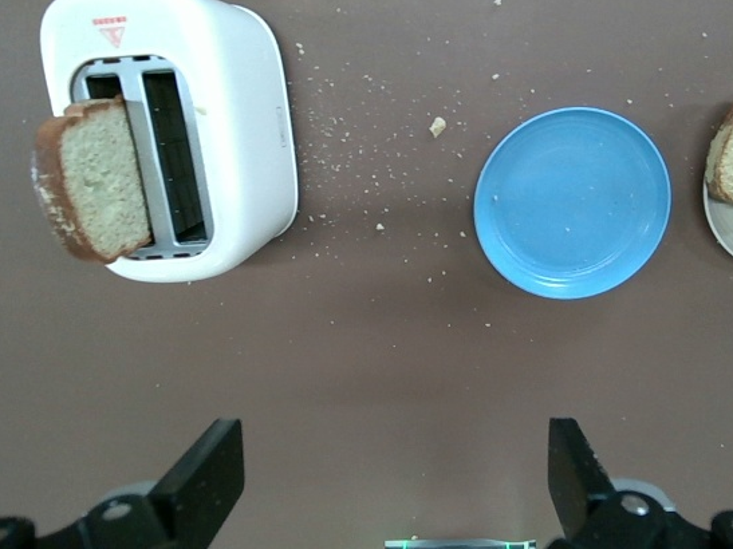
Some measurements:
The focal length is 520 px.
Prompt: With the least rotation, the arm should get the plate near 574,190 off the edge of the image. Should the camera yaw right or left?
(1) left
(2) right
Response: 1

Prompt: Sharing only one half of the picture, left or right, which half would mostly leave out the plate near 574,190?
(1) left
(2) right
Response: 1

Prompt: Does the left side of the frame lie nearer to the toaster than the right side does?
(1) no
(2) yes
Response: 2

